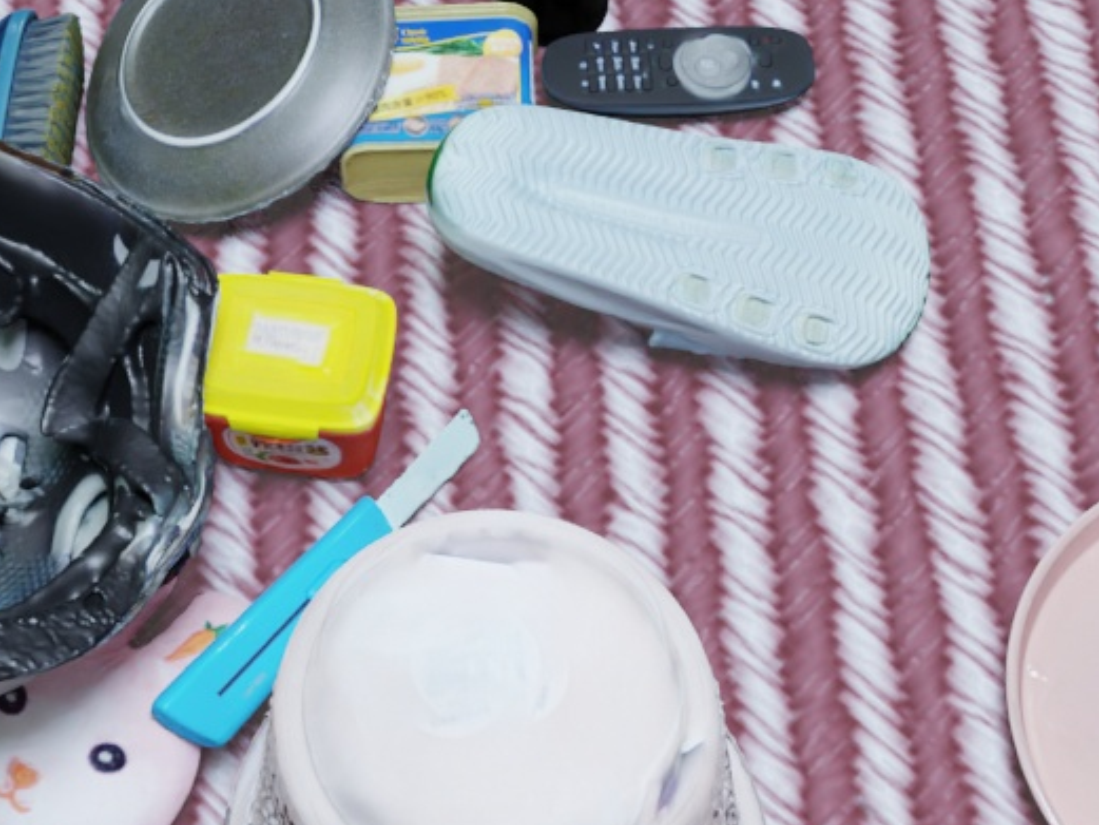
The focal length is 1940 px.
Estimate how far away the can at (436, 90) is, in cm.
96.5
